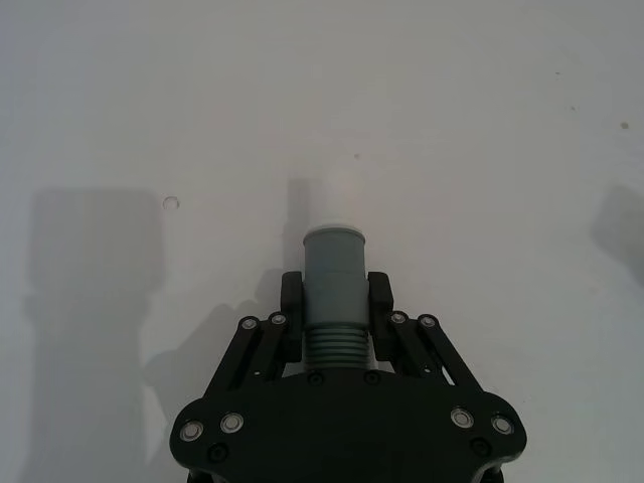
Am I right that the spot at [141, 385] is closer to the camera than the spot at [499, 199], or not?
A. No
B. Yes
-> B
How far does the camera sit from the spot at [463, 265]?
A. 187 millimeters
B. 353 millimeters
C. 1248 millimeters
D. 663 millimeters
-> A
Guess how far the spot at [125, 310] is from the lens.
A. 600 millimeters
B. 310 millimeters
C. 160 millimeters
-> C
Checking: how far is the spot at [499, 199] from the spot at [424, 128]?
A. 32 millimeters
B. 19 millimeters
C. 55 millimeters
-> C
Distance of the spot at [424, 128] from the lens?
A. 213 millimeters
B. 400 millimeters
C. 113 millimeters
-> A
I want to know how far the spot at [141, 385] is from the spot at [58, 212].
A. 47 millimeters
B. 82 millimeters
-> B
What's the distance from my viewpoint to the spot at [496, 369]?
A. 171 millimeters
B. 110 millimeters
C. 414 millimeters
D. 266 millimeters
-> A
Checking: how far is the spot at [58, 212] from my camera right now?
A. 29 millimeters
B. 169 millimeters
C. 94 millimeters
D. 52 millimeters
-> B
